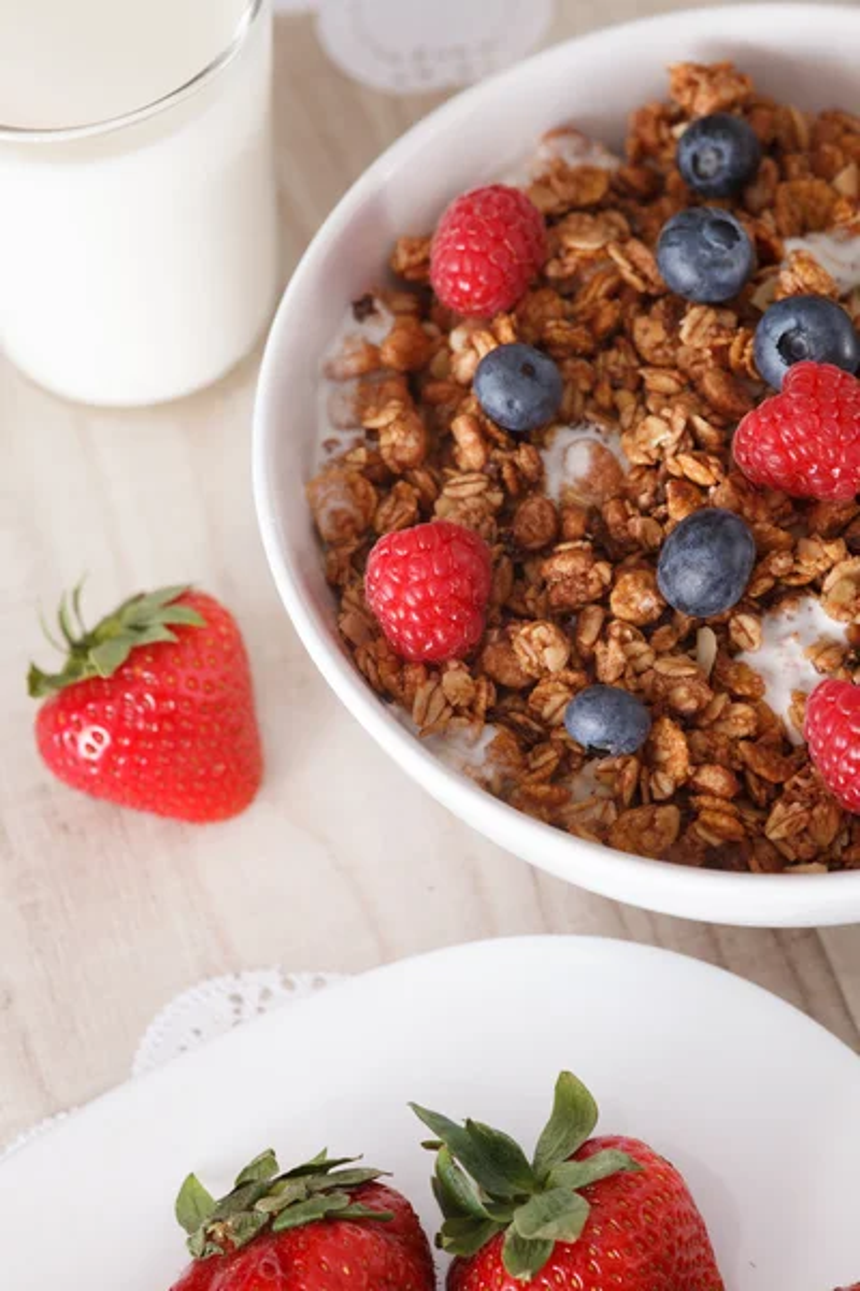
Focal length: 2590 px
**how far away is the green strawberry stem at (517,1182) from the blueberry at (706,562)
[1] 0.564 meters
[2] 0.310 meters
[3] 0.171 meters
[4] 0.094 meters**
[4]

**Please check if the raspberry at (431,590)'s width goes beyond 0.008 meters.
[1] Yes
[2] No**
[1]

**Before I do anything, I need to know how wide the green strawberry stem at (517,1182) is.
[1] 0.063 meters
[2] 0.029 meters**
[2]

